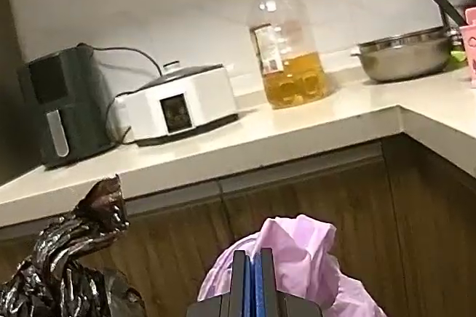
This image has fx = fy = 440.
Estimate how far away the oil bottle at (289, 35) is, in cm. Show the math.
True size ~ 14.8 cm
Endpoints: (253, 47), (310, 30)
Size in the image = sqrt((310 - 253)**2 + (47 - 30)**2) = 59 px
Distance = focal length * true size / size in the image = 440 * 14.8 / 59 = 110.4 cm
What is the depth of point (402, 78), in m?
1.028
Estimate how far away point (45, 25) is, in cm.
127.5
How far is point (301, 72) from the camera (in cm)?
104.8
